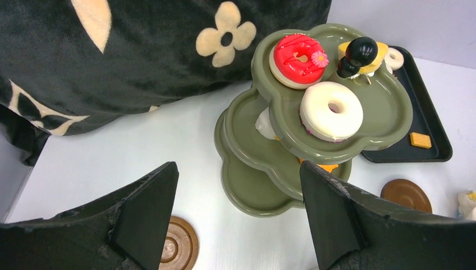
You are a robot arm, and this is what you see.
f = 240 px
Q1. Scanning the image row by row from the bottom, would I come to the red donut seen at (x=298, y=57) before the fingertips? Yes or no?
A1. No

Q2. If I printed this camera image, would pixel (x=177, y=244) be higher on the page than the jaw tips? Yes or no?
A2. No

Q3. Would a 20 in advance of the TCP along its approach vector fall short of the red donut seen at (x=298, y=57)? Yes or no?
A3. No

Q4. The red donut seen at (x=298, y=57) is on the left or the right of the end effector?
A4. right

